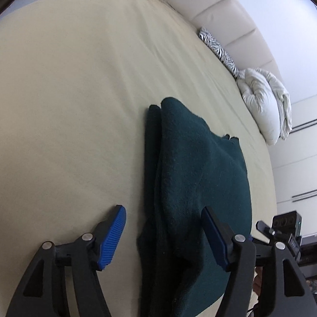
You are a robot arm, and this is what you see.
<question>From where this photo was taken, how far away is pixel (103, 129), in centimetres?</question>
<answer>about 12.4 centimetres</answer>
<question>Find the difference in distance from the camera, the bunched white duvet located at (267, 102) versus pixel (94, 86). (Unit: centimetres)</question>
<answer>about 71.0 centimetres</answer>
<question>How much distance separates the camera from the dark green knitted garment located at (194, 175), in centimetres?</question>
<answer>about 13.6 centimetres</answer>
<question>Say the depth of pixel (154, 189). (Unit: centimetres)</question>
<answer>about 14.2 centimetres</answer>
<question>How far back from the lens is the cream bed sheet located at (52, 110), in centimetres?</question>
<answer>about 9.5 centimetres</answer>
